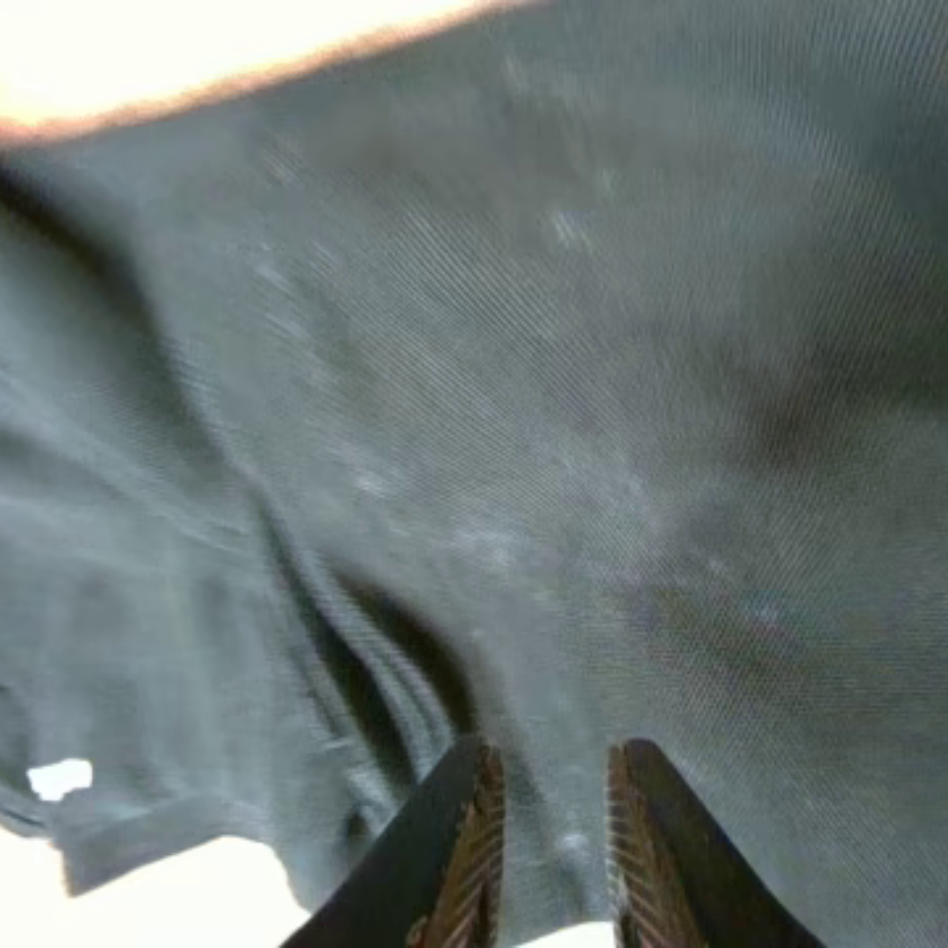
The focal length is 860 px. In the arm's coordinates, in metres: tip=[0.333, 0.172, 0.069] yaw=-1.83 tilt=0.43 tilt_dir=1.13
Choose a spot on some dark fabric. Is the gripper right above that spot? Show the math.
Dark fabric: pixel (725, 377)
Going straight down, the gripper lands at: (715, 536)
Error right in the picture ≈ -0.001 m
Error up in the picture ≈ 0.030 m
Picture right, in the arm's axes = (cos(yaw), sin(yaw)) = (cos(-1.83), sin(-1.83)) = (-0.256, -0.967)
Picture up, in the arm's axes = (-sin(yaw), cos(yaw)) = (0.967, -0.256)
Move = error right × picture right + error up × picture up = -0.001 × (-0.256, -0.967) + 0.030 × (0.967, -0.256) = (0.029, -0.007) m
Target = tip + move = (0.333, 0.172) + (0.029, -0.007) = (0.362, 0.165) m
Distance to move = √(0.029² + (-0.007)²) = 0.030 m
Lined up (within 0.02 m)? 0.030 ≥ 0.02, so no
